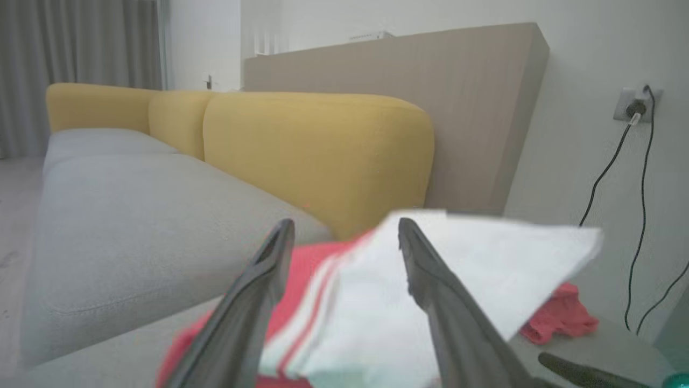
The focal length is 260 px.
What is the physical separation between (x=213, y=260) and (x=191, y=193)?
1.104 ft

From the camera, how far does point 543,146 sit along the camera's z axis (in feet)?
2.81

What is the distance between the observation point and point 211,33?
5.890 ft

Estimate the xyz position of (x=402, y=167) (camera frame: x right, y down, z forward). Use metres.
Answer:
(0.155, -0.104, 0.707)

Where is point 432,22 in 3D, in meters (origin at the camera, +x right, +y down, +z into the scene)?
(0.351, -0.737, 1.037)

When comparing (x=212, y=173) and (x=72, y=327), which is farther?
(x=212, y=173)

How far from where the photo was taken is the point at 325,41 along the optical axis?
4.748 feet

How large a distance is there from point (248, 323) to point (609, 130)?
107.2 centimetres

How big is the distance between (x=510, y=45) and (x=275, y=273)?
84.6cm

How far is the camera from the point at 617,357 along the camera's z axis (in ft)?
1.02

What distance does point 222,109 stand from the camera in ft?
3.88

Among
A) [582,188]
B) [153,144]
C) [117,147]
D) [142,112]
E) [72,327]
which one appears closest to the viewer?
[72,327]

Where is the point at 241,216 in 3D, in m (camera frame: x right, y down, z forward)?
(-0.246, 0.025, 0.626)

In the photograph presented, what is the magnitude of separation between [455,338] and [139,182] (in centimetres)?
94.1

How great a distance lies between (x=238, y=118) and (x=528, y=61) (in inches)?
38.84

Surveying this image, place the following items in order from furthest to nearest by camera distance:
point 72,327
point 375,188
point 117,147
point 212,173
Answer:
1. point 117,147
2. point 212,173
3. point 375,188
4. point 72,327

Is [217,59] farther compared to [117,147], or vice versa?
[217,59]

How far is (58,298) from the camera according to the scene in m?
0.35

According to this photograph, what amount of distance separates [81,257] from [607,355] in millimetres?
784

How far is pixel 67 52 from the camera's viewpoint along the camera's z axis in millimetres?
2252

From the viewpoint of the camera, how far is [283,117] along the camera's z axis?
2.813 feet

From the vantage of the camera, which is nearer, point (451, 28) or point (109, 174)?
point (109, 174)

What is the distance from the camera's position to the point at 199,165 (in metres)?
1.07
